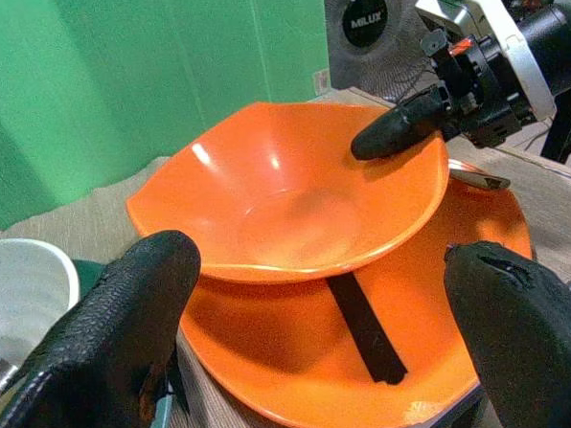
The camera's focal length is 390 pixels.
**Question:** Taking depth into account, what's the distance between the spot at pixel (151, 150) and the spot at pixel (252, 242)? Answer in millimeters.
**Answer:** My estimate is 187 millimeters.

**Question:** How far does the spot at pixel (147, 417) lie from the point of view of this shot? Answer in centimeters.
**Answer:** Roughly 7.2 centimeters from the viewpoint.

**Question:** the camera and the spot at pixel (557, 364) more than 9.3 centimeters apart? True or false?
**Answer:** False

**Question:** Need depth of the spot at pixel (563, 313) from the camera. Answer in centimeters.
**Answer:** Looks like 6.4 centimeters.

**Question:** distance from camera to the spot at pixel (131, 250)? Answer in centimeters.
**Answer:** I'd estimate 8.2 centimeters.

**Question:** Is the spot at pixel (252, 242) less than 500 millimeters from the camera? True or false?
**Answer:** True

